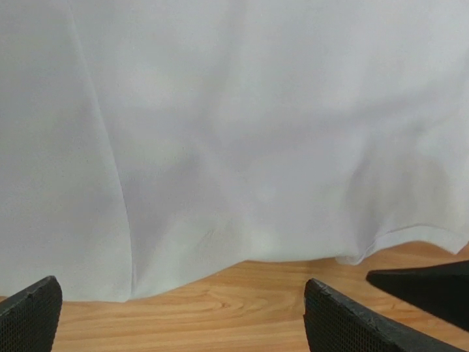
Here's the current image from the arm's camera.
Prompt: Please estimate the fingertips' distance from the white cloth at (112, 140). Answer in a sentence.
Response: The gap is 8.5 centimeters.

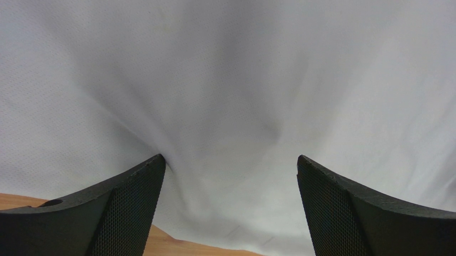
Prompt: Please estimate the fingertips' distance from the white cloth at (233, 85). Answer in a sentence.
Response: The gap is 4.7 centimeters.

